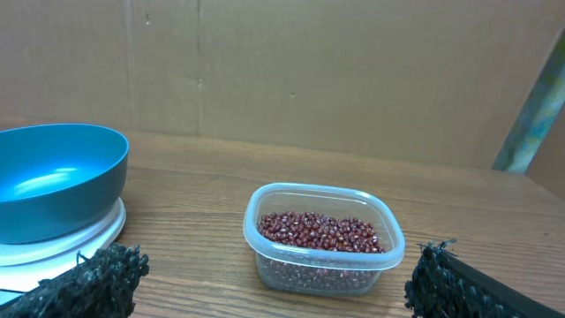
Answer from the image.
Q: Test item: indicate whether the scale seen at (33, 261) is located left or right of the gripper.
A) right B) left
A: B
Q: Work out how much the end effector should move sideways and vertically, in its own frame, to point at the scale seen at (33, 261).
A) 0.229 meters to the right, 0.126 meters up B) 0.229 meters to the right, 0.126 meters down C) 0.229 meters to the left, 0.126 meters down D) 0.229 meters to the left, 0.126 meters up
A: C
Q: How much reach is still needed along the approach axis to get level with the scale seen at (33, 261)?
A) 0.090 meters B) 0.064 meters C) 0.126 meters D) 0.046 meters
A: C
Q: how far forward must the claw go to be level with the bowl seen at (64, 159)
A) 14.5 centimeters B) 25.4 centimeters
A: B
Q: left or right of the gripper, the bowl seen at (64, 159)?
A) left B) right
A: A
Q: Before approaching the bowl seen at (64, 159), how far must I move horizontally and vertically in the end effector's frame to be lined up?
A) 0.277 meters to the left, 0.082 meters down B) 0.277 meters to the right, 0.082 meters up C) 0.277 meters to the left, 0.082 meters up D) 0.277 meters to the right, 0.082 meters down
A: A
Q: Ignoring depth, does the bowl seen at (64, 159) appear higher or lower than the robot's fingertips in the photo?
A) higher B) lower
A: A
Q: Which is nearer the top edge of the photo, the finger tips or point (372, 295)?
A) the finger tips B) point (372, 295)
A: A
